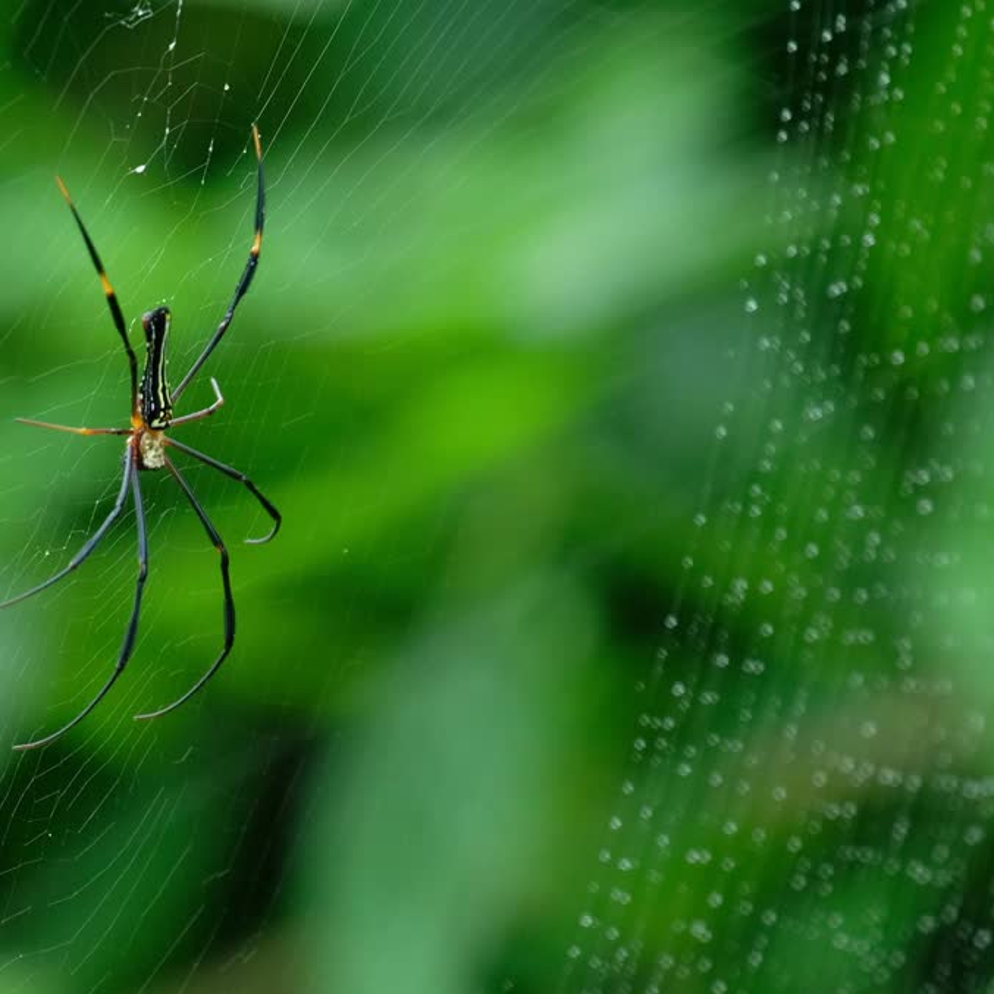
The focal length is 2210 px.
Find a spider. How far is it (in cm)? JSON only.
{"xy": [160, 448], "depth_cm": 45.3}
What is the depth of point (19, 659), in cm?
42.9
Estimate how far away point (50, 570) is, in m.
0.438
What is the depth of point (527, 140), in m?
0.458
